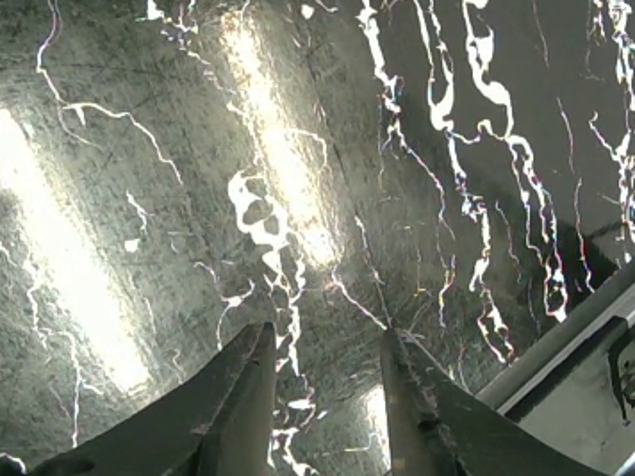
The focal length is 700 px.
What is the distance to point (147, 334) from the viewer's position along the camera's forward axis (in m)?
0.31

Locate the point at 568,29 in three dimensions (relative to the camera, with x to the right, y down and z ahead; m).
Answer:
(0.161, -0.134, 0.442)

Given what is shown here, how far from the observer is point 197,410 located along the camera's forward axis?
0.10m

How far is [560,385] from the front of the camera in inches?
19.16

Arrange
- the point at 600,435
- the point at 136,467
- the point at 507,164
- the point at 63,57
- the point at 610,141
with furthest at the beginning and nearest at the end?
the point at 600,435, the point at 610,141, the point at 507,164, the point at 63,57, the point at 136,467

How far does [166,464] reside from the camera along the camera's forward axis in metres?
0.07

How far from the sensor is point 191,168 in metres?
0.31

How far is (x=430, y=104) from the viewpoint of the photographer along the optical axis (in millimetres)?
383

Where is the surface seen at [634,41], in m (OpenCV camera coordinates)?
(0.224, -0.139, 0.485)

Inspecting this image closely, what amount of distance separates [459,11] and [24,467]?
12.33 inches

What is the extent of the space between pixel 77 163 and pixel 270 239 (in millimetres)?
97

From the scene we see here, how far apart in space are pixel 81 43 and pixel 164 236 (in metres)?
0.09

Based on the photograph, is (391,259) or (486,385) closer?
(391,259)

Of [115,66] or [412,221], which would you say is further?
[412,221]

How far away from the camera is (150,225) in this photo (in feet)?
0.99

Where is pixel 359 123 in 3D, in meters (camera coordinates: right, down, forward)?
(0.022, -0.058, 0.357)

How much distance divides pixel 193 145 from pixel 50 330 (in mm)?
98

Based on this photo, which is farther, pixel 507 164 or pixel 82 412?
pixel 507 164

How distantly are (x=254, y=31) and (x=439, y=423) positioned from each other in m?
0.26

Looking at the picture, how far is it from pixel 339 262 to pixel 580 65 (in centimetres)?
22.5

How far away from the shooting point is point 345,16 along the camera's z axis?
13.50 inches

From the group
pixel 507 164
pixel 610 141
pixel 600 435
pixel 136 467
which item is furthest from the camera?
pixel 600 435

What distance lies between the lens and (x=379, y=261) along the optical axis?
37.7 cm
